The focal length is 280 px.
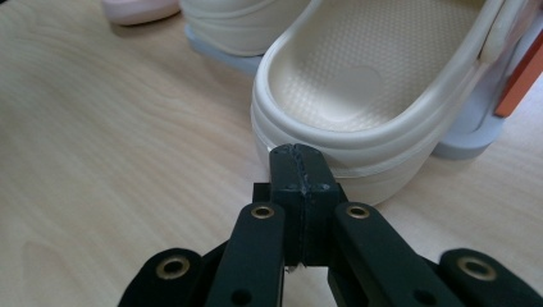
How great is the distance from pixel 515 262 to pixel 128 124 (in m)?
0.242

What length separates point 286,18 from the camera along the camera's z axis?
194 mm

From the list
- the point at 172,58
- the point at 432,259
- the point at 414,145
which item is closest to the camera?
the point at 414,145

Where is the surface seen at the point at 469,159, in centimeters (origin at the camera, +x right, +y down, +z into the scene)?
(11.2, 0.3, 15.6)

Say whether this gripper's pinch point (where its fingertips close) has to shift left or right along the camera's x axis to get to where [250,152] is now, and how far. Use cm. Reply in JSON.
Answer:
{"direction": "left", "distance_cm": 2.2}

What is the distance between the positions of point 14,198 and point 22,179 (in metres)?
0.014

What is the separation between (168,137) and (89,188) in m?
0.060

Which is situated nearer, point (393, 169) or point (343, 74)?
point (393, 169)

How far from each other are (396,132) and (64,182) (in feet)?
0.673

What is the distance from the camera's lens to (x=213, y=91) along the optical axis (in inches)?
8.30

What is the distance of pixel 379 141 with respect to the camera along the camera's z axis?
9.4 centimetres

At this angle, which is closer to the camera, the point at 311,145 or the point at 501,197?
the point at 311,145

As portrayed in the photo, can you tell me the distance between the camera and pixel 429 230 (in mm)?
139

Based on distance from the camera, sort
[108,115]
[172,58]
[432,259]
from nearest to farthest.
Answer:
[432,259]
[108,115]
[172,58]

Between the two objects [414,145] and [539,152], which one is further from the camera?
[539,152]

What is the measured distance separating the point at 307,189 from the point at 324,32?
0.118m

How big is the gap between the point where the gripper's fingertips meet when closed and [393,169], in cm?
3.9

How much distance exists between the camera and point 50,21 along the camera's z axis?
29.9 centimetres

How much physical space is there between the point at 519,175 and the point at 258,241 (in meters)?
0.161

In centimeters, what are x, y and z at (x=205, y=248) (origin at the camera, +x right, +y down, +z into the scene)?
(-3.5, 5.2, 15.0)

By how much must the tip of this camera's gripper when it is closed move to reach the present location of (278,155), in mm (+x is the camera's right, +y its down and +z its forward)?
(-6, -6, -16)

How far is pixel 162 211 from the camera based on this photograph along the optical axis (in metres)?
0.165

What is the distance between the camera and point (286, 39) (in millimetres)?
145

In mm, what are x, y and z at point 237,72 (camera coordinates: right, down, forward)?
(-26, -63, 218)

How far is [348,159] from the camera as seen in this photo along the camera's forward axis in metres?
0.100

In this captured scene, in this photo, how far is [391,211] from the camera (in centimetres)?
14.7

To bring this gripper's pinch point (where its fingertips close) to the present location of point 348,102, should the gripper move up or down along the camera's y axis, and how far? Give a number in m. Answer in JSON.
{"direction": "up", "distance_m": 0.033}
